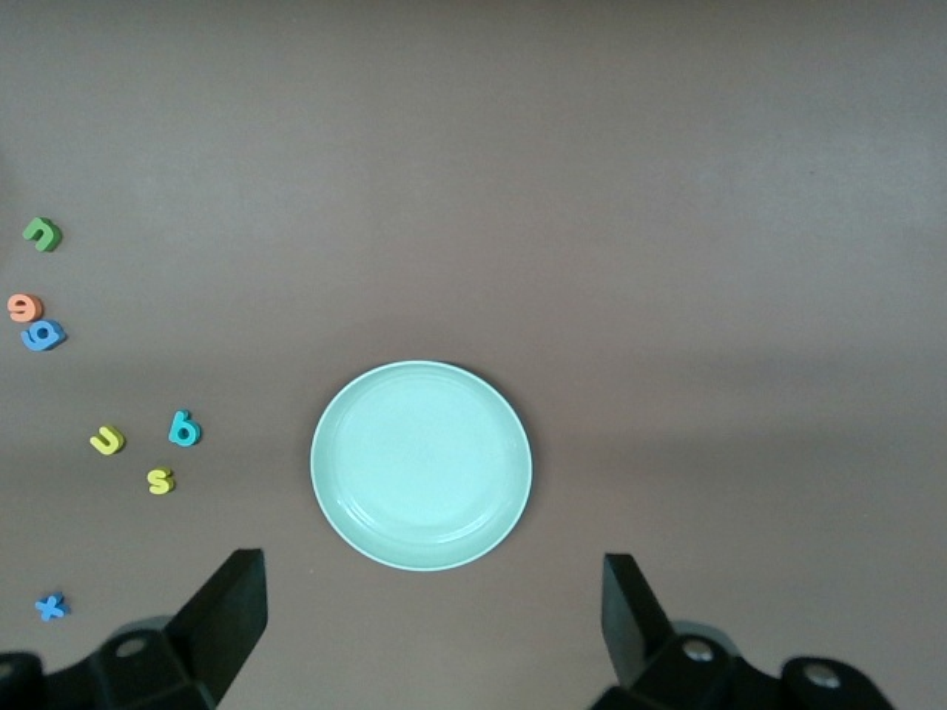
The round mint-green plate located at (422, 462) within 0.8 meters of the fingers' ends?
yes
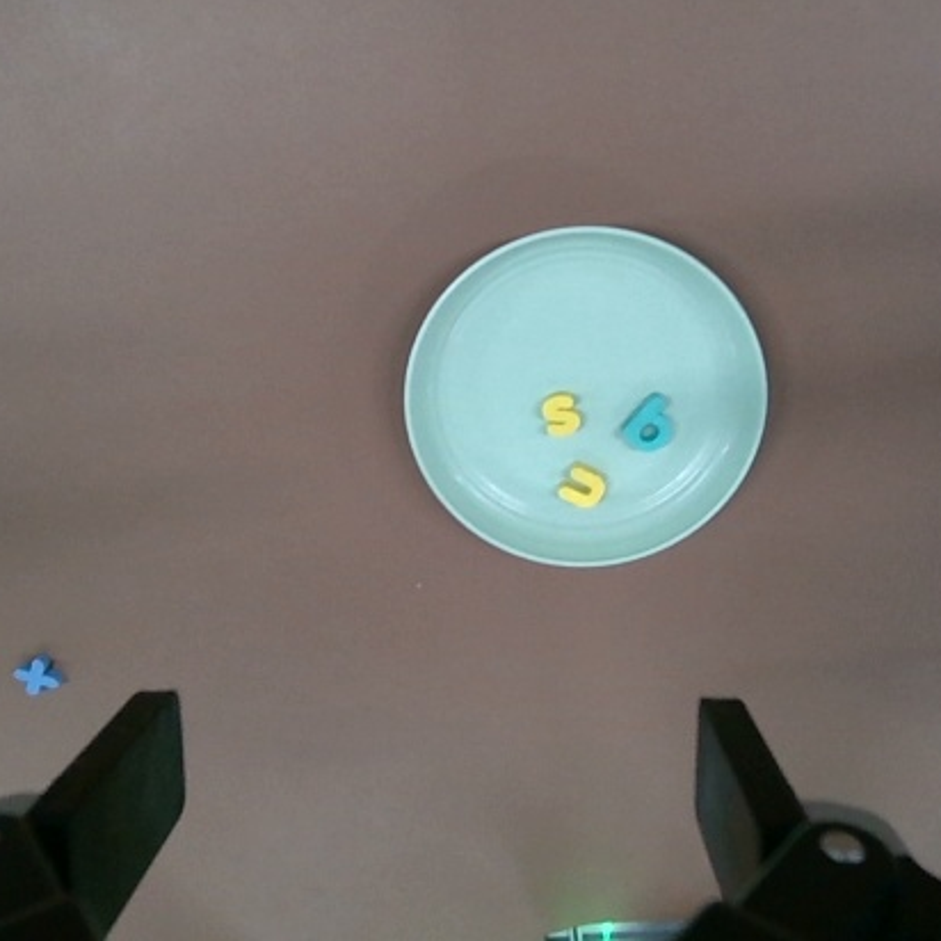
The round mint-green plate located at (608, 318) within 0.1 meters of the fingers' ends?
no
